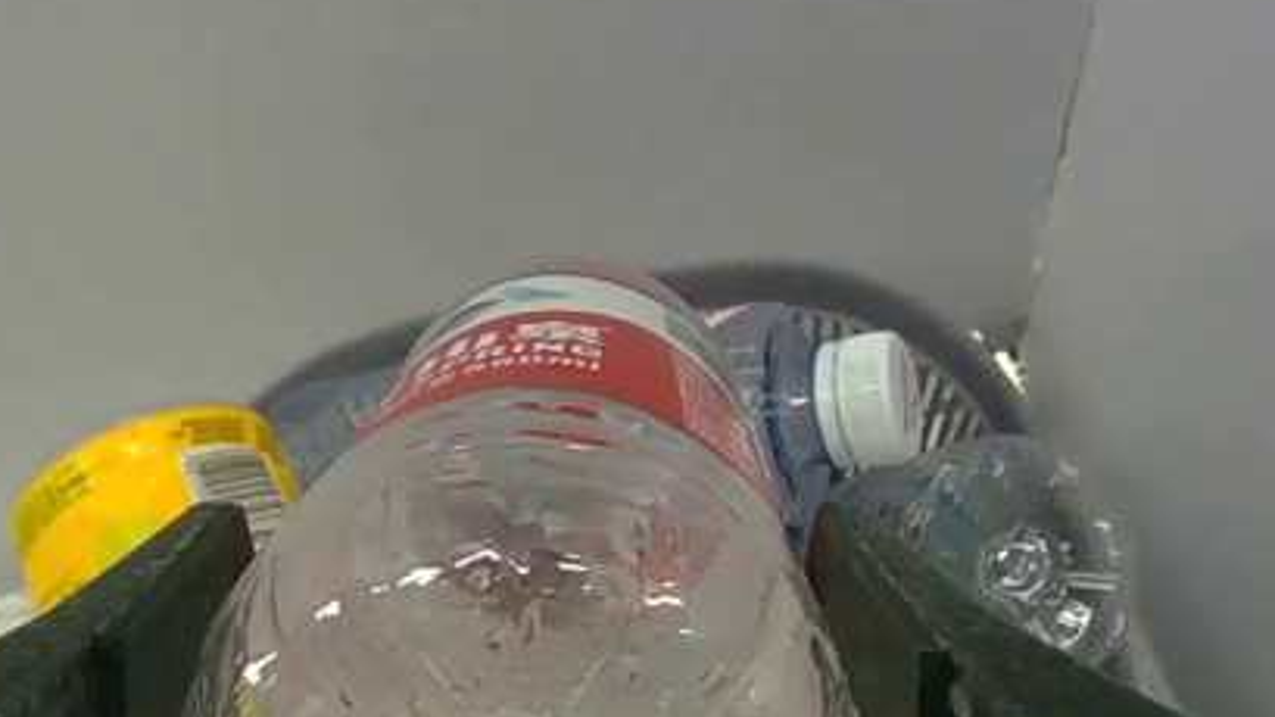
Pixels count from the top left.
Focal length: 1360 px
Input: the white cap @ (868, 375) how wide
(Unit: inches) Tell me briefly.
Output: The breadth of the white cap @ (868, 375) is about 0.9 in.
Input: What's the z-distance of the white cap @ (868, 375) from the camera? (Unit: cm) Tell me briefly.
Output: The distance from the camera to the white cap @ (868, 375) is 31.8 cm.
